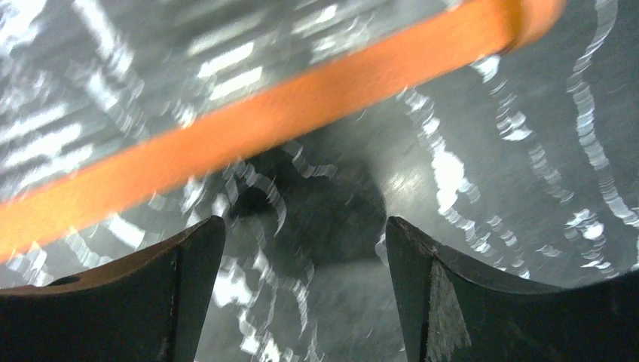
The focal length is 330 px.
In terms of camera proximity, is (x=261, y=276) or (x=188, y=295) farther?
(x=261, y=276)

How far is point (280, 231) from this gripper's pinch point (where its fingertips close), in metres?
0.017

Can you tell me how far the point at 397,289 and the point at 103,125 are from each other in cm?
14.4

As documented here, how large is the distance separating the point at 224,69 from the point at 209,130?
0.033m

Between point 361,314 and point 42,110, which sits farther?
point 361,314

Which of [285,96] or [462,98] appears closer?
[285,96]

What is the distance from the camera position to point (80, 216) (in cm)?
13.0

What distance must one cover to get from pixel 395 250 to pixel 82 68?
0.152m

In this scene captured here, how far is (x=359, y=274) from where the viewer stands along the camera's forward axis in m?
0.169

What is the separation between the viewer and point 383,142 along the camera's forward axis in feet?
0.495

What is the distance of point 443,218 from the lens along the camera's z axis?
0.532ft

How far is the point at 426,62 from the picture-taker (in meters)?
0.117

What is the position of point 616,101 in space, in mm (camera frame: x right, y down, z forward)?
(137, -38, 149)

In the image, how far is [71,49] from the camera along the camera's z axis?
0.445 ft

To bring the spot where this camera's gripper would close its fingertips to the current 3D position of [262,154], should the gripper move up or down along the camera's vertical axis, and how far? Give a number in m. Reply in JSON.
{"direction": "up", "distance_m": 0.031}

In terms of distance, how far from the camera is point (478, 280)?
0.235 feet

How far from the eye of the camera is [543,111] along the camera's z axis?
150 mm

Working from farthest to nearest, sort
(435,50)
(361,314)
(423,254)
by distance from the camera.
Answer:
1. (361,314)
2. (435,50)
3. (423,254)

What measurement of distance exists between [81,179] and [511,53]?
18.7 centimetres

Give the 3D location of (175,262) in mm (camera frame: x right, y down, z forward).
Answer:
(-43, 23, 98)

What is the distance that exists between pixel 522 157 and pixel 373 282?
3.74 inches

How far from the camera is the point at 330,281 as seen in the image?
0.555 feet

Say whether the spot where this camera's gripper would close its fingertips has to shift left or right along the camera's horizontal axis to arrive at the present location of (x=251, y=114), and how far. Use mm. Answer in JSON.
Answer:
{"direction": "left", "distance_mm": 18}

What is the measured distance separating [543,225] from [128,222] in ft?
0.678

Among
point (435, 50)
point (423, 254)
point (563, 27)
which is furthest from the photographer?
point (563, 27)

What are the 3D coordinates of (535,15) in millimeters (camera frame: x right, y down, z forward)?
(71, -55, 106)

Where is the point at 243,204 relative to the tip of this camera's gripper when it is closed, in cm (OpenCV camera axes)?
(-2.9, -0.8, 0.7)
